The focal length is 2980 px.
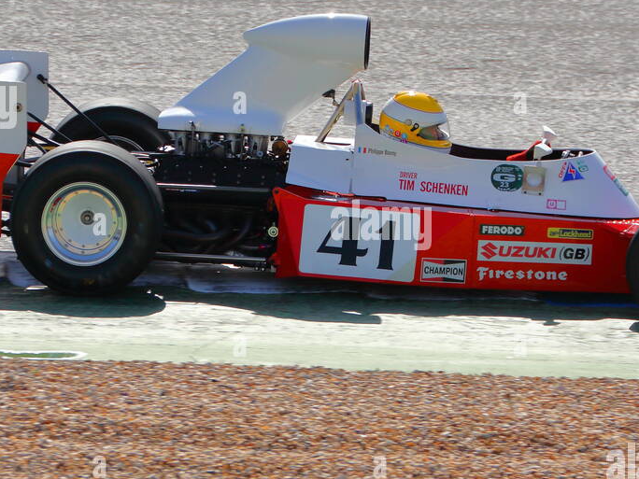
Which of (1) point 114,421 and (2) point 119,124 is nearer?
(1) point 114,421

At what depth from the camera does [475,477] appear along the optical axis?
35.9 feet

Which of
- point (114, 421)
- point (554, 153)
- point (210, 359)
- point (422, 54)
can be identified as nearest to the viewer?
point (114, 421)

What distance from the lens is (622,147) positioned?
22606 millimetres

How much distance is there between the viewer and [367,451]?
1133 cm

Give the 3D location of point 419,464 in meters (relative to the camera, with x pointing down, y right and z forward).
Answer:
(0.84, 0.38, 11.14)

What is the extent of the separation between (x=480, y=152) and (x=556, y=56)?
431 inches

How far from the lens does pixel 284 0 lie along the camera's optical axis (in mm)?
31134

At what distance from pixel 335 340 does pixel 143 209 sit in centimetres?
128

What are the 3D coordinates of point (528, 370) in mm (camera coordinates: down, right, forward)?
(618, 987, 14047)

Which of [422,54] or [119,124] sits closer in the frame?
[119,124]

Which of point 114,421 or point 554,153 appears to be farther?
point 554,153

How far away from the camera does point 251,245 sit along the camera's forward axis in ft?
54.2

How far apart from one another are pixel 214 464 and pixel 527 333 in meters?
4.61

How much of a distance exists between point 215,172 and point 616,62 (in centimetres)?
1128

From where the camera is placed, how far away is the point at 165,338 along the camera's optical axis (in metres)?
14.8

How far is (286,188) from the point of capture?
53.5 ft

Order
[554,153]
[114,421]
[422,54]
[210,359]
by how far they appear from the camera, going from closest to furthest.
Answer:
[114,421] < [210,359] < [554,153] < [422,54]

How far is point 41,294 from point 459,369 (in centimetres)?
302

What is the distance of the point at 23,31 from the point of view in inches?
1111

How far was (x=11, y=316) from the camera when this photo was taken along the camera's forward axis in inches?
597

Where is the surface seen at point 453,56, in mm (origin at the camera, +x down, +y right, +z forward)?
(-1686, 1234, 27405)

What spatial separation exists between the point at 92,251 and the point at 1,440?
14.6 feet
